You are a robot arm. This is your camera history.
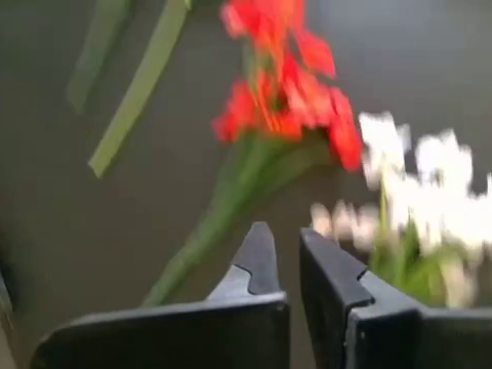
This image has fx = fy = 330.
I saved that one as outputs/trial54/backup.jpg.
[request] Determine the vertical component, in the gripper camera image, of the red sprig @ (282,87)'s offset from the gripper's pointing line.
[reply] up 0.036 m
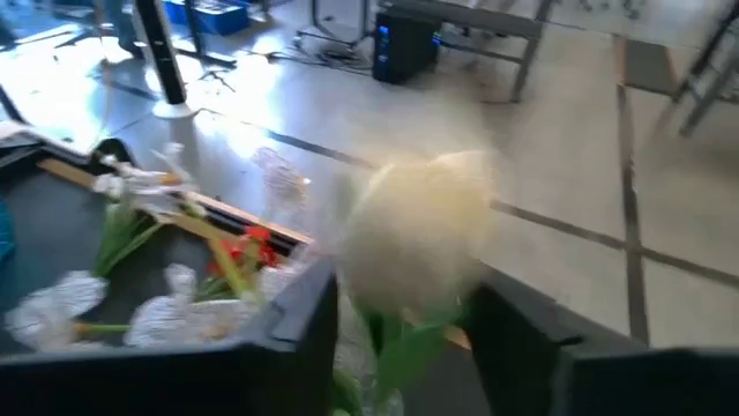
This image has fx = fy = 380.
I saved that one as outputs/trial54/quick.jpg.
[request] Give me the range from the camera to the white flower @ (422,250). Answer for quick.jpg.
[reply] 0.084 m
